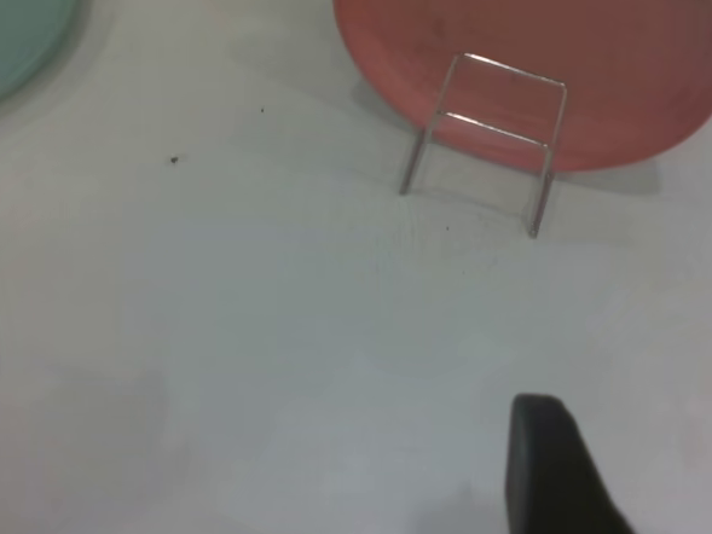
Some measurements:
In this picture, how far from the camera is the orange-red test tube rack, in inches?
I can't find the orange-red test tube rack in this picture.
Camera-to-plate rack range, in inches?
18.1 inches
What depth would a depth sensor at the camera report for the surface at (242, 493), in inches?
16.3 inches
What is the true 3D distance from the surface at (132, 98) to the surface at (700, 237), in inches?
14.8 inches
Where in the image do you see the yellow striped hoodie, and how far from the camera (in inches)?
This photo doesn't show any yellow striped hoodie.
